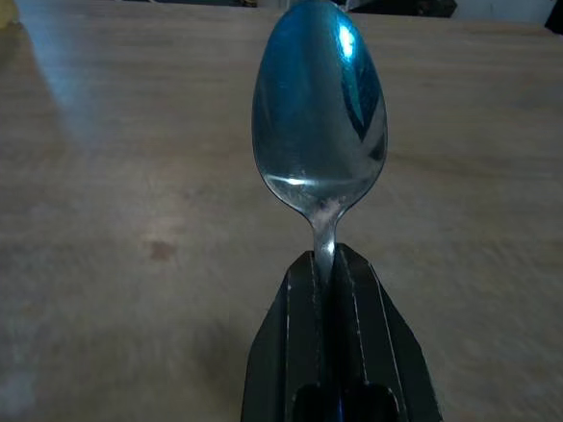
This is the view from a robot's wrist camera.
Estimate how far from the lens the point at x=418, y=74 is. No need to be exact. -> ~16 inches
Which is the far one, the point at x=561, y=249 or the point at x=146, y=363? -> the point at x=561, y=249
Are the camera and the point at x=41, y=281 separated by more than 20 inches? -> nope
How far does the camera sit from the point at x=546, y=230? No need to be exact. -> ~9 inches
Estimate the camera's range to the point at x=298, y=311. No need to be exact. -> ~3 inches
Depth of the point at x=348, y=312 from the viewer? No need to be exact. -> ~3 inches
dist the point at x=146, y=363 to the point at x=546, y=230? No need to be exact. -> ~9 inches
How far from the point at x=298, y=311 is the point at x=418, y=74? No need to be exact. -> ~16 inches
